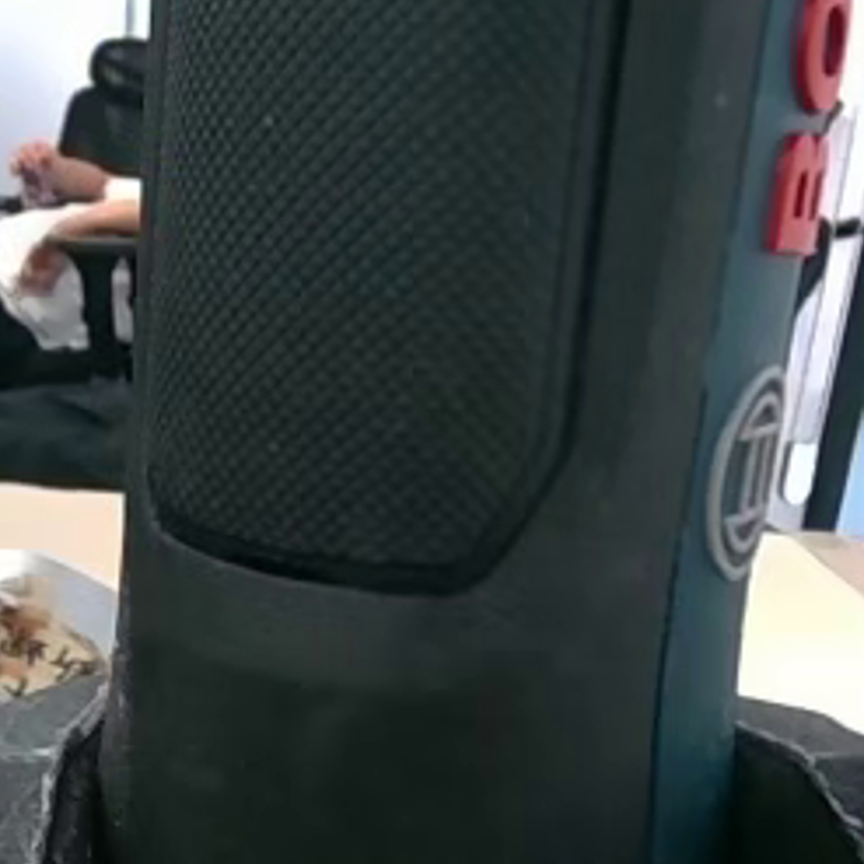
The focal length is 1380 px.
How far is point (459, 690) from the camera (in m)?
0.066
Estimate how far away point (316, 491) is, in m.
0.065
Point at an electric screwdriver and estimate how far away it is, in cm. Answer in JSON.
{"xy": [505, 1], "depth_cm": 5.8}
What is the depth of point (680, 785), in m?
0.071
